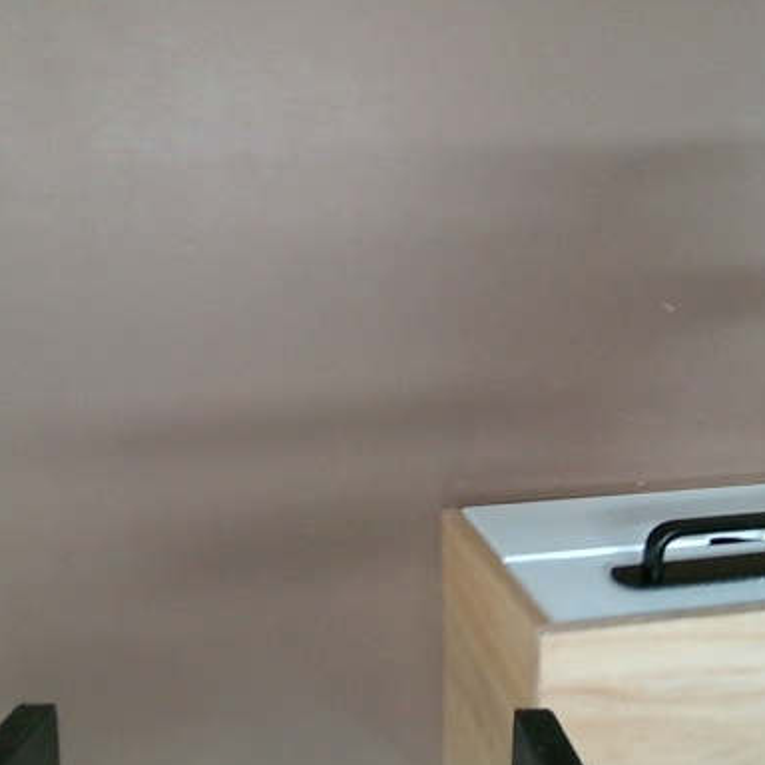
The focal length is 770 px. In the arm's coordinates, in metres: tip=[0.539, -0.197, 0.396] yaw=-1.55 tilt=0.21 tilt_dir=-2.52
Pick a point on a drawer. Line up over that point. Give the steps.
Drawer: pixel (720, 554)
Spot straight below the gripper: (254, 377)
Offset right in the picture ~ 0.267 m
Offset up in the picture ~ -0.089 m
Picture right, in the arm's axes = (cos(yaw), sin(yaw)) = (cos(-1.55), sin(-1.55)) = (0.021, -1.000)
Picture up, in the arm's axes = (-sin(yaw), cos(yaw)) = (1.000, 0.021)
Move = offset right * picture right + offset up * picture up = 0.267 * (0.021, -1.000) + (-0.089) * (1.000, 0.021) = (-0.083, -0.269) m
Goal = tip + move = (0.539, -0.197) + (-0.083, -0.269) = (0.456, -0.466) m
Distance to move = sqrt((-0.083)**2 + (-0.269)**2) = 0.282 m
Already lined up (within 0.02 m)? 0.282 >= 0.02, so no
